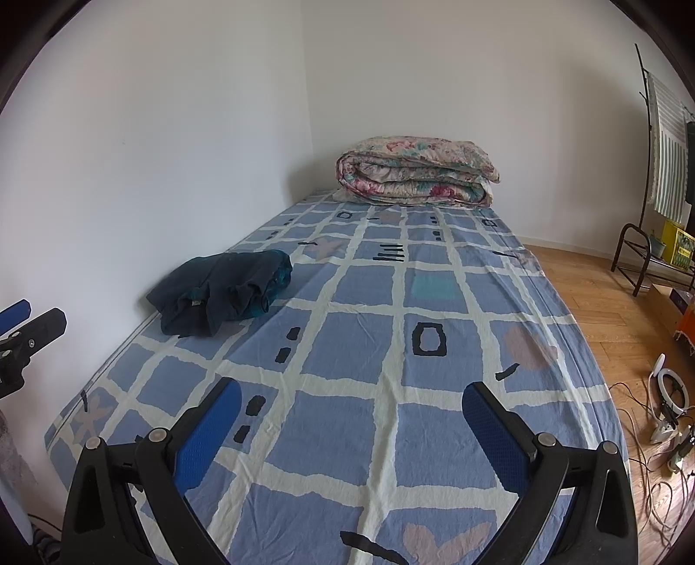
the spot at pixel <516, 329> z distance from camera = 422 millimetres
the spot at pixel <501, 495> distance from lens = 203 millimetres
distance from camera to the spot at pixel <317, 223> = 972 millimetres
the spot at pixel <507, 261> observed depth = 638 millimetres
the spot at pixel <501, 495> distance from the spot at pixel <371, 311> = 385 millimetres
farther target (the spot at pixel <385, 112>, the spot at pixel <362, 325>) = the spot at pixel <385, 112>
